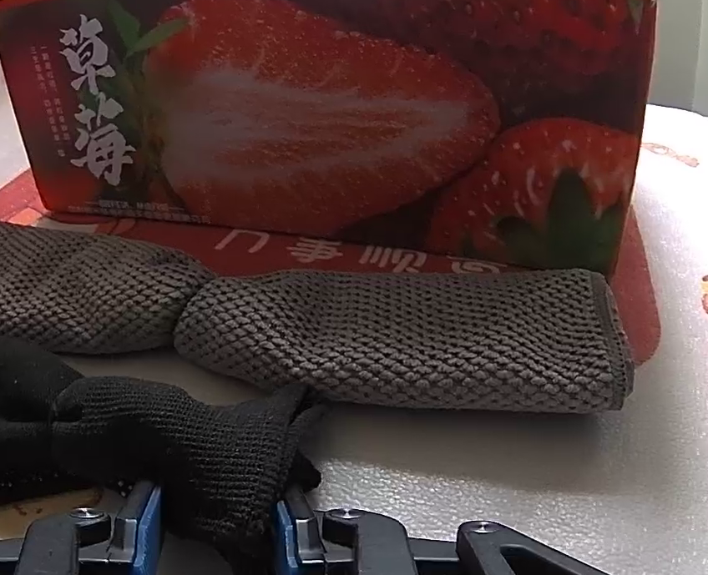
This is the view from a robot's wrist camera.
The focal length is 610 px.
Assess if pixel (x=396, y=527) is at a larger distance from the camera than pixel (x=527, y=210). Answer: No.
How far into the scene is pixel (x=339, y=209), counting from the camera? Tell me briefly. Answer: 27.8cm.
In this picture, how far from the camera is pixel (x=432, y=382)? Tell me briefly. Answer: Somewhere near 18.4cm.
If you measured straight from pixel (x=684, y=239) to pixel (x=339, y=209) with a ruler, what would you get? Tell me briefly. Answer: About 18.2cm, straight-line.
Would you say pixel (x=543, y=311) or pixel (x=684, y=239) is farther from the camera? Tell me briefly. Answer: That would be pixel (x=684, y=239).
